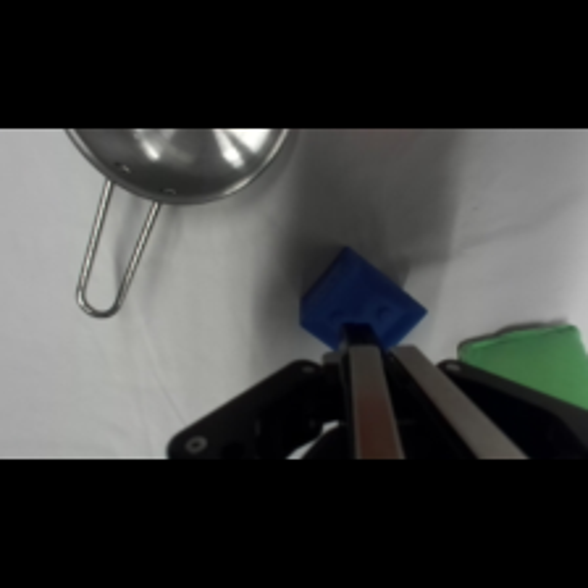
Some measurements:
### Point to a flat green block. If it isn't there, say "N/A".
(526, 355)

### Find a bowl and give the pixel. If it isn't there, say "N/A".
(185, 161)

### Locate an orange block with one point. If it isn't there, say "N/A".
N/A

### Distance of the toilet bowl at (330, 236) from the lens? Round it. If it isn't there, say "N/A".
N/A

